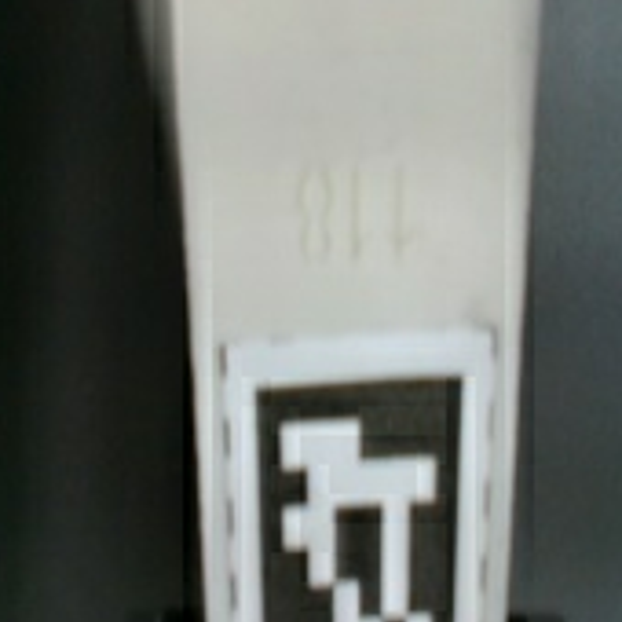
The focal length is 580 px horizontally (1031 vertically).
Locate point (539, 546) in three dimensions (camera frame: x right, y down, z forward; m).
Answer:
(0.038, 0.022, 0.096)

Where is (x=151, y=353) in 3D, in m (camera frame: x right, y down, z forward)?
(-0.023, 0.003, 0.084)

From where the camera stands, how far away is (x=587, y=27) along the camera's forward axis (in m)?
0.082

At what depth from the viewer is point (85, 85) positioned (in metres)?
0.077

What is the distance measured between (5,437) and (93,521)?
1.4 centimetres

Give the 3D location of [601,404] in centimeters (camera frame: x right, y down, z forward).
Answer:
(4.6, 0.8, 9.3)

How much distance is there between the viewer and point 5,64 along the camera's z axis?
75 millimetres

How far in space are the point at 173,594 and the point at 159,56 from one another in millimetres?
46

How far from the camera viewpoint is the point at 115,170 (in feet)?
0.259

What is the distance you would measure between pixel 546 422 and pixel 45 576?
7.9cm

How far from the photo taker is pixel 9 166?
7.8cm

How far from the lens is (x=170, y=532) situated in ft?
0.291

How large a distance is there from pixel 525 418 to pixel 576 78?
30 mm

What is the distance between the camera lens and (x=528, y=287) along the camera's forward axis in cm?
8.8

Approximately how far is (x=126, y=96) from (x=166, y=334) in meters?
0.019

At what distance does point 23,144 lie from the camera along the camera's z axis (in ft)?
0.254

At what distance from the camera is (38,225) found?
7.9 centimetres

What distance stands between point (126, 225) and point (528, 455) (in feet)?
0.213
